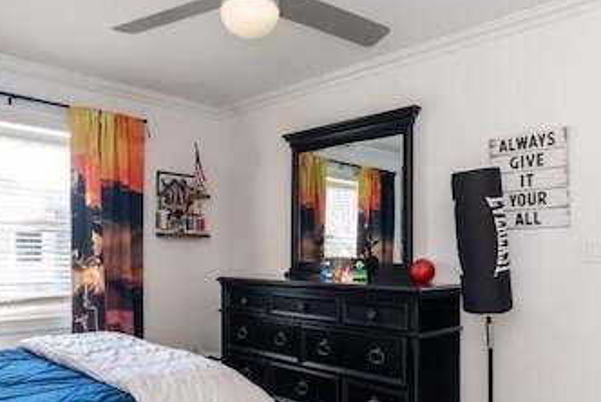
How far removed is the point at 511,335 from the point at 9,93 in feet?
11.8

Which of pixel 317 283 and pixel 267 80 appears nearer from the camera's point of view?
pixel 317 283

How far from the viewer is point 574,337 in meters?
2.93

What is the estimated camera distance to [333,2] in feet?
9.91

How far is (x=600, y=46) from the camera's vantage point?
2970 millimetres

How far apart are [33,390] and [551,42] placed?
10.3 feet

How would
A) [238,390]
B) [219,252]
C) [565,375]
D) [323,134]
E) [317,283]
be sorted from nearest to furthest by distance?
[238,390] < [565,375] < [317,283] < [323,134] < [219,252]

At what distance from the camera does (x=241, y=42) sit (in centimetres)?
355

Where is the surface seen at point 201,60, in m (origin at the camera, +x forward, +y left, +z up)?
(3.84, 0.69, 0.95)

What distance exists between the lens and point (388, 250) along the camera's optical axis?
3.68 m

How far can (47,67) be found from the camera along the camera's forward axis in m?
3.91

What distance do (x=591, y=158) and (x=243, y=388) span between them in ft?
7.03

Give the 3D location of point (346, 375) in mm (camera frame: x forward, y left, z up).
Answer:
(3244, -277, -1069)

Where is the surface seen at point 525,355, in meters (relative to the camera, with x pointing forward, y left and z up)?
(3.08, -1.27, -0.89)

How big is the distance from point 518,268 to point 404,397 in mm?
983

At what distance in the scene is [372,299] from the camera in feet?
10.4

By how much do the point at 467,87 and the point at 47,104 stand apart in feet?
9.40

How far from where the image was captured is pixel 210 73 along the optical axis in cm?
411

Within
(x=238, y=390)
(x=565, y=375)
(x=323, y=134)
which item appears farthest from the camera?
(x=323, y=134)

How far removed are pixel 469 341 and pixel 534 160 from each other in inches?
44.4

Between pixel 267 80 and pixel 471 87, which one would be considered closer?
pixel 471 87

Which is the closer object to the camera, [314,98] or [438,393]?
[438,393]

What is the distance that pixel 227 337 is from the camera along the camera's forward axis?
4.00 metres
